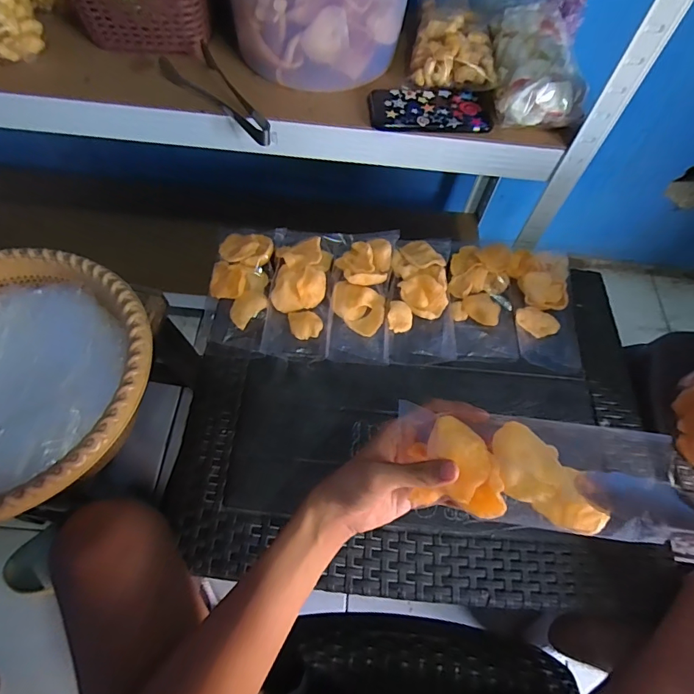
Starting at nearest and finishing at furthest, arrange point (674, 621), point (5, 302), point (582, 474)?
point (582, 474)
point (674, 621)
point (5, 302)

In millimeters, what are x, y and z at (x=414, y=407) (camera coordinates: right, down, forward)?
(59, 53, 385)

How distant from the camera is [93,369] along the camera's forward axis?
0.449m

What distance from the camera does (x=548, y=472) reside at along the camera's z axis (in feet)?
1.053

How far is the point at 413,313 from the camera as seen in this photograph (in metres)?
0.573

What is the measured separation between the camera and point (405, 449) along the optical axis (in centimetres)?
38.8

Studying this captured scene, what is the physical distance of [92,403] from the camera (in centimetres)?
44.6

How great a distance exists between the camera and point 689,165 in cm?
90.8

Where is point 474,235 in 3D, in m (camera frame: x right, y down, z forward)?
(0.275, -0.242, 0.953)

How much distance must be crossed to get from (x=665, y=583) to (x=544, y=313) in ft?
1.024

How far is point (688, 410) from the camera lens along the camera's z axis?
0.495 m

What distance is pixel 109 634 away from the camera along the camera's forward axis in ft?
1.163

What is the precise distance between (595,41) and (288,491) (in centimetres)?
88.7

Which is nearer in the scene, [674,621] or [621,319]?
[674,621]

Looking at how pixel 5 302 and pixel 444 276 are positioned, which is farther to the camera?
pixel 444 276

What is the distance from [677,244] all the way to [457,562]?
3.433ft

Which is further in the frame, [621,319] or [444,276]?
[621,319]

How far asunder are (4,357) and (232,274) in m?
0.259

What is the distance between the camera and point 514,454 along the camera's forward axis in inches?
12.90

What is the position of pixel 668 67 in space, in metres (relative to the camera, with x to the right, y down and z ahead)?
(0.561, -0.488, 0.771)

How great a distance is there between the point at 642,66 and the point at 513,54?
155 mm

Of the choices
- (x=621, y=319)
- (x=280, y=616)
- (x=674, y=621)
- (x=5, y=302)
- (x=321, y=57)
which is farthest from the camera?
(x=621, y=319)

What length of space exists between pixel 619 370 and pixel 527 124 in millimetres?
324
